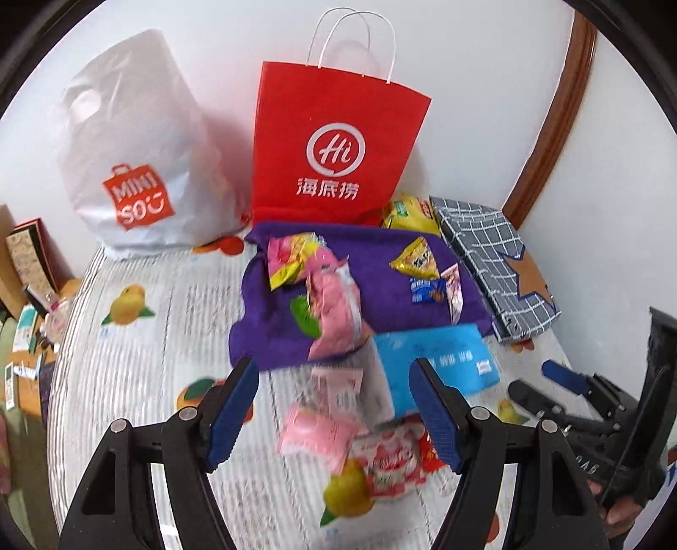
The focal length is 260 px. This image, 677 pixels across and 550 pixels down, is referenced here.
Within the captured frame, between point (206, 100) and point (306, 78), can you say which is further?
point (206, 100)

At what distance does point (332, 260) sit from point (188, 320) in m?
0.192

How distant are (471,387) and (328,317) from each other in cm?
17.3

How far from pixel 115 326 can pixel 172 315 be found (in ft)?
0.281

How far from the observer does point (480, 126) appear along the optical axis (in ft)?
1.391

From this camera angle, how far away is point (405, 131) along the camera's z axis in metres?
0.311

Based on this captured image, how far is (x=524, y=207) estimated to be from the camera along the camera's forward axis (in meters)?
0.574

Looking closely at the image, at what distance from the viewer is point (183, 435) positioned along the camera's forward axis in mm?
60

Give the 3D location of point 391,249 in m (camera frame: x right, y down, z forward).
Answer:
(0.100, -0.077, 0.440)

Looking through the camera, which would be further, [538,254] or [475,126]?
[538,254]

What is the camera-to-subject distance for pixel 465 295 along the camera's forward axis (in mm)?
381

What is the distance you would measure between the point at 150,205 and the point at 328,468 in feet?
1.203

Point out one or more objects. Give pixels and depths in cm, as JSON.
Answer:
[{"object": "small pink packet", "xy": [315, 433], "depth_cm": 21.0}, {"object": "red paper bag", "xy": [334, 140], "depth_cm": 31.1}, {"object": "white MINISO bag", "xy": [135, 152], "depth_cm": 19.3}, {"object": "purple cloth", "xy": [381, 270], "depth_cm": 40.5}, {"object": "red-and-white packet", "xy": [391, 458], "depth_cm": 21.1}, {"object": "yellow packet", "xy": [417, 259], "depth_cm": 39.0}]

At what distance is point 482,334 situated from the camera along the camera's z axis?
0.355 meters

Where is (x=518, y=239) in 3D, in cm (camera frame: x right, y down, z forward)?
(45.5, -13.4, 51.5)

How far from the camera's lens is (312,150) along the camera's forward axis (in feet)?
1.043

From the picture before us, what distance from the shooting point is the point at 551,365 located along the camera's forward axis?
0.180 metres

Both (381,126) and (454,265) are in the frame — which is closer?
(381,126)
